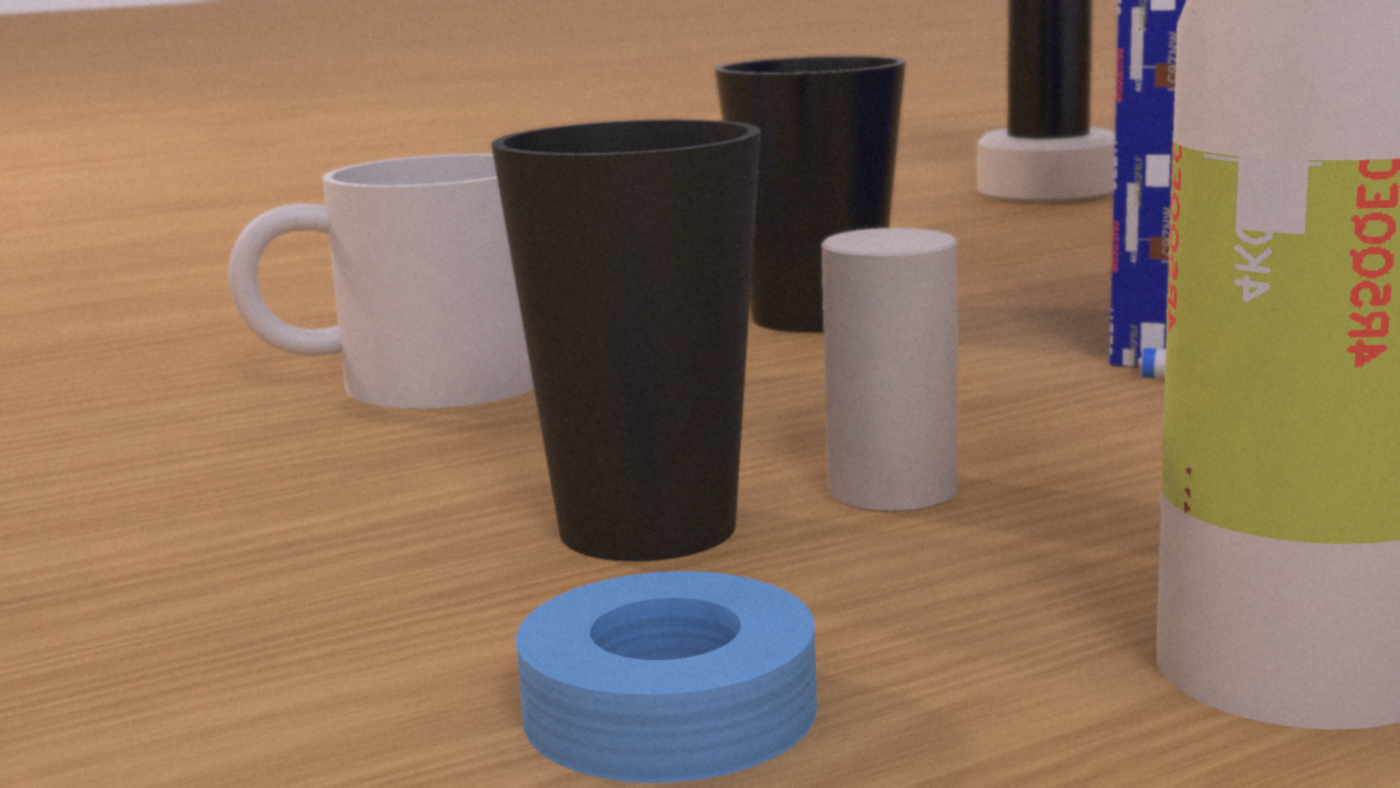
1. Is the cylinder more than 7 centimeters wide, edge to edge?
Nope
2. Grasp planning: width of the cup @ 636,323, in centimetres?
5.8 centimeters
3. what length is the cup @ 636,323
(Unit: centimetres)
12.3 centimeters
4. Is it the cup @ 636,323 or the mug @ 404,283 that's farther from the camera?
The mug
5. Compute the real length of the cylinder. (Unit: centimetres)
8.0 centimeters
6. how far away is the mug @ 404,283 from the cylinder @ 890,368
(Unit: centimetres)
20.0 centimeters
